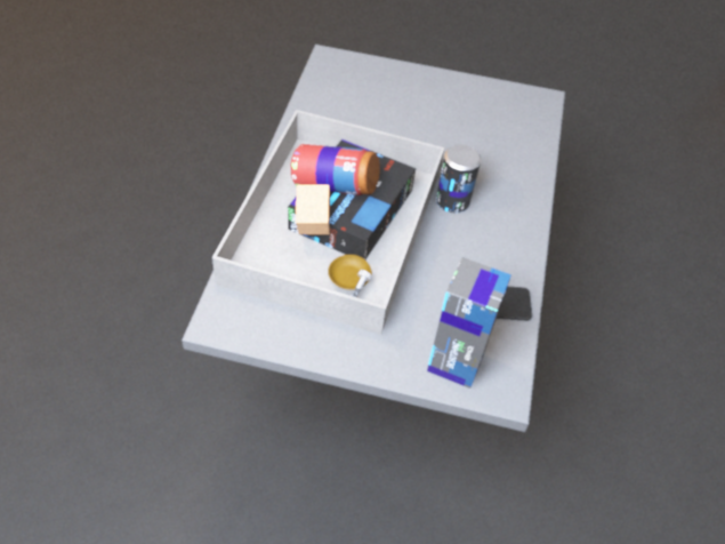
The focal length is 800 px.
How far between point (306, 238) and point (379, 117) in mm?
373

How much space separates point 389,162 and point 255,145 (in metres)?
1.192

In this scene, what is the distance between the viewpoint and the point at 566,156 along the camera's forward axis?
2.669m

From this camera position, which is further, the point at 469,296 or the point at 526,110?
the point at 526,110

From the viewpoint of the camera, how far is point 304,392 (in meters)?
2.051

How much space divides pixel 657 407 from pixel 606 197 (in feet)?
2.457

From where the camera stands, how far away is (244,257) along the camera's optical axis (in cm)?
141.7

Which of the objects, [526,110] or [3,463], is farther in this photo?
[3,463]

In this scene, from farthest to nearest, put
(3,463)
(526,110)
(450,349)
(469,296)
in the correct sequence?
(3,463)
(526,110)
(450,349)
(469,296)

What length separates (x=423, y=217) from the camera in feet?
4.905

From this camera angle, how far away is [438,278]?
1.422 metres

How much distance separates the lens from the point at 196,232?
2357mm

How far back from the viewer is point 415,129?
65.41 inches

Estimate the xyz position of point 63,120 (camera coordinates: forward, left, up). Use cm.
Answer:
(261.8, 99.4, 50.3)

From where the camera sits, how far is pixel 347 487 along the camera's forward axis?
1902 mm

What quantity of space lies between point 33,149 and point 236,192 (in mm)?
684

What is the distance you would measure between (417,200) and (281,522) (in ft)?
2.715

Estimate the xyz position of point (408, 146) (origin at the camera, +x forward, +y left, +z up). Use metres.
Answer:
(1.542, -0.088, 0.241)

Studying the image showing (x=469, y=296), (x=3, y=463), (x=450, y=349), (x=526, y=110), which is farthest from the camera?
(x=3, y=463)

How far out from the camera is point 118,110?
8.749 ft

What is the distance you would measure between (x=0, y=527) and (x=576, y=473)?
1.348 metres

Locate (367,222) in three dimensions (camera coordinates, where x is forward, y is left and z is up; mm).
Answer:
(1405, -8, 87)
